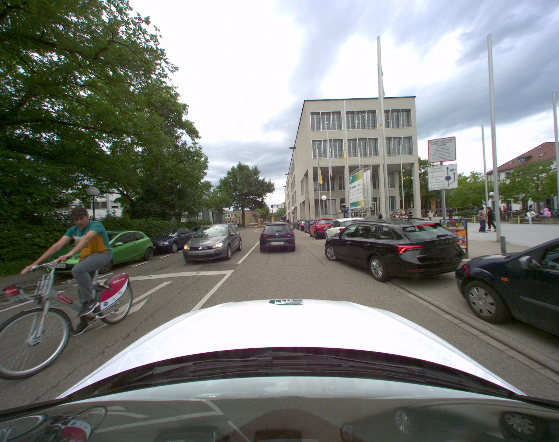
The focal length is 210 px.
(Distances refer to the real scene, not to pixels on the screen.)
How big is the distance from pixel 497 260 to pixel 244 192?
210 ft

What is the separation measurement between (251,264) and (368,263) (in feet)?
12.3

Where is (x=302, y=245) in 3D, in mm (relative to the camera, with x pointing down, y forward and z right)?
(1472, 11966, 1093)

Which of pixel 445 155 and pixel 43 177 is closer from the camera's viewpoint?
pixel 445 155

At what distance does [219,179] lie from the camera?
195 feet

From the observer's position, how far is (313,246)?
11.6 meters

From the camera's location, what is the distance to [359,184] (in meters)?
17.6

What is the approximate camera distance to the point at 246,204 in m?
56.5

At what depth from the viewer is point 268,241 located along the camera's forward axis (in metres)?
9.34

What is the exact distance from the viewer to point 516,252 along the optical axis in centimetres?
259

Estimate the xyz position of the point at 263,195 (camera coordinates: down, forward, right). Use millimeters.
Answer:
(-6463, 56569, -5395)

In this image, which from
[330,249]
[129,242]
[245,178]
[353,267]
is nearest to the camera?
[353,267]

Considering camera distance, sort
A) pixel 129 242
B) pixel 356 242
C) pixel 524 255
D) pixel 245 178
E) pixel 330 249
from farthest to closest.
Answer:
pixel 245 178, pixel 129 242, pixel 330 249, pixel 356 242, pixel 524 255

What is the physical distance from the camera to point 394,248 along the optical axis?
463 cm

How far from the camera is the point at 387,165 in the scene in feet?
33.0

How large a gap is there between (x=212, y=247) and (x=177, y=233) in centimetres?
654

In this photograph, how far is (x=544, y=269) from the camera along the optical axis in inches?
88.7

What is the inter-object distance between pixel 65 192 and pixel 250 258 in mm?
10059

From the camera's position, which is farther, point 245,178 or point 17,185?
point 245,178

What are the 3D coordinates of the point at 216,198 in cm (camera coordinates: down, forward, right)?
(-387, 3938, -1264)

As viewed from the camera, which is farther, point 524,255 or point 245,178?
point 245,178

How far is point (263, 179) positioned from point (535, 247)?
56.3 meters

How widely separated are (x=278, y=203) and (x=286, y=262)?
44968mm
